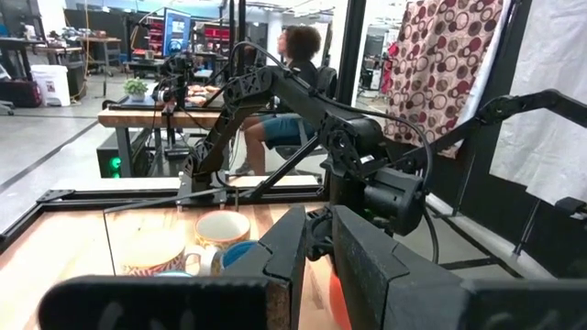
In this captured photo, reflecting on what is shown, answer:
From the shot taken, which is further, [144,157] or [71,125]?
[71,125]

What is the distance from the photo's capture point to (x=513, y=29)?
2063 mm

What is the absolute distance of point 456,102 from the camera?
8.085 feet

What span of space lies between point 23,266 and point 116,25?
6.15 m

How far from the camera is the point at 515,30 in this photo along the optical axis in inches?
80.48

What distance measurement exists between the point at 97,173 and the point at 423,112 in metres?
3.22

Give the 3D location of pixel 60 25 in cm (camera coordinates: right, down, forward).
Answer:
(-398.5, -242.3, 500.4)

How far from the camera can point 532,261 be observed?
211.2 centimetres

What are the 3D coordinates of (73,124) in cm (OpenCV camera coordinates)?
(-322.7, -63.2, 428.8)

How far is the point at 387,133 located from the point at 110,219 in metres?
3.05

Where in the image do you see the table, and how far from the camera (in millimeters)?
[202,262], 404 millimeters

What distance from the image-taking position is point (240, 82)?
0.56 metres

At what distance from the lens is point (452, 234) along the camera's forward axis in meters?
2.43

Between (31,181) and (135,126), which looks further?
(31,181)

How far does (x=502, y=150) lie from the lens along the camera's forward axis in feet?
7.31

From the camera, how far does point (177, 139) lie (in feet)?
9.72

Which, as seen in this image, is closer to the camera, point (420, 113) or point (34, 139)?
point (420, 113)

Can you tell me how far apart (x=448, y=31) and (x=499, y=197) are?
141.8cm
